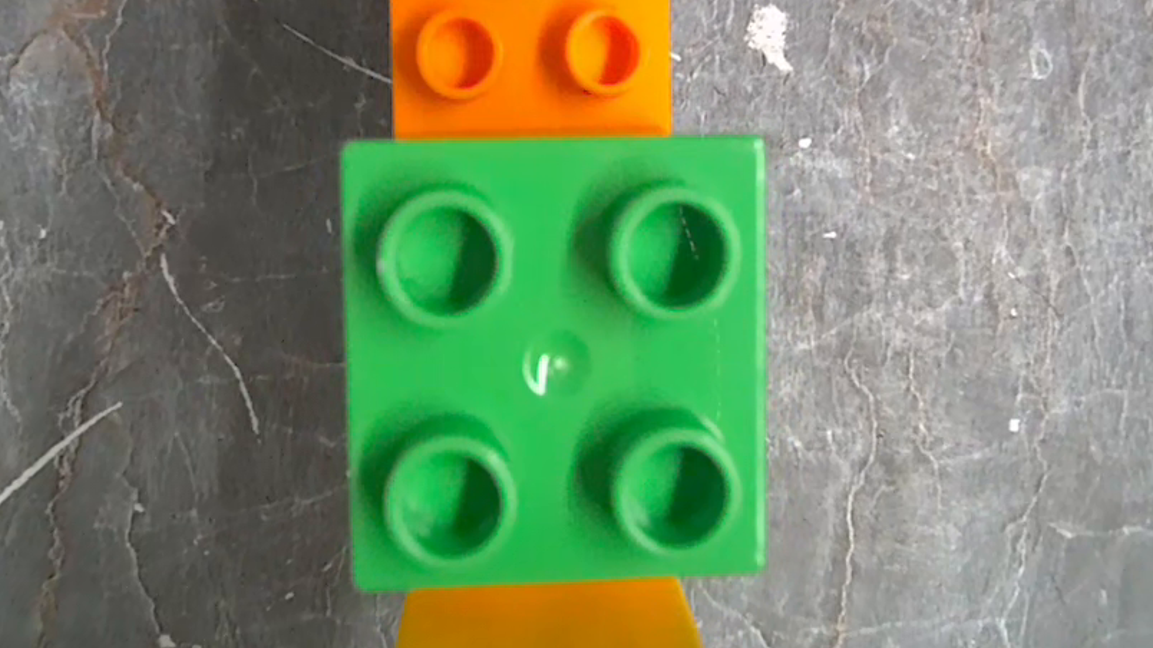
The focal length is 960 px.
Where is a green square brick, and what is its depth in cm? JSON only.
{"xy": [554, 277], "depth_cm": 7.9}
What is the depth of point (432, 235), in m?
0.078
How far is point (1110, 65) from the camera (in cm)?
16.4
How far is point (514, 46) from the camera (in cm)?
9.0
